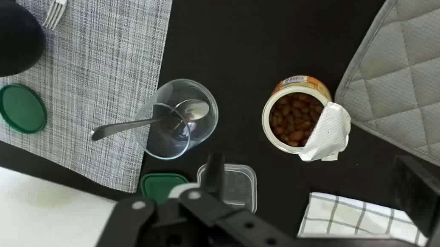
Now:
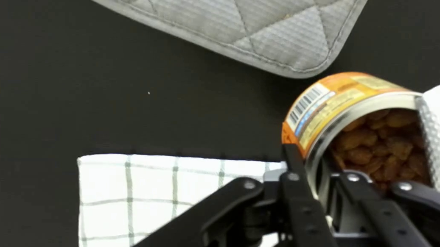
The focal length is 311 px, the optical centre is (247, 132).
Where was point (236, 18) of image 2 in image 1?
[422, 135]
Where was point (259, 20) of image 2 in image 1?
[436, 138]
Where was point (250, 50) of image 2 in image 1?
[427, 152]
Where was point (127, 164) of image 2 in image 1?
[336, 201]
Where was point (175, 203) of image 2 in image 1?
[357, 228]
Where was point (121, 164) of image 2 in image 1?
[333, 200]
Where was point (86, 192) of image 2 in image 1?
[310, 213]
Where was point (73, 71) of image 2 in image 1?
hidden
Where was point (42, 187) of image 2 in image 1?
[281, 203]
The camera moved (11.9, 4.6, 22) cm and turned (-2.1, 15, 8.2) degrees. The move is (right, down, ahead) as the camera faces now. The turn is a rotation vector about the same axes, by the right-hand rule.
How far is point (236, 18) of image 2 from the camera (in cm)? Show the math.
Same point in image 1: (422, 135)
Lens distortion: small
With the camera's turn undone = (422, 135) rotated by (2.1, -15, -8.2) degrees = (325, 107)
Disparity in x = 325 − 236 = 89 px
Pixels from centre = 325 − 247 = 78 px
Depth = (focal length × move right − pixels from centre × move ahead) ÷ disparity = (311 × 11.9 − 78 × 22) ÷ 89 = (3700.9 − 1716) ÷ 89 = 1984.9 ÷ 89 = 22.3 cm
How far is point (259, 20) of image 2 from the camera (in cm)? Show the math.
Same point in image 1: (436, 138)
Lens distortion: small
With the camera's turn undone = (436, 138) rotated by (2.1, -15, -8.2) degrees = (337, 108)
Disparity in y = 108 − 20 = 88 px
Pixels from centre = 108 − 132 = -24 px
Depth = (focal length × move down − pixels from centre × move ahead) ÷ disparity = (311 × 4.6 − (-24) × 22) ÷ 88 = (1430.6 − (-528)) ÷ 88 = 1958.6 ÷ 88 = 22.3 cm
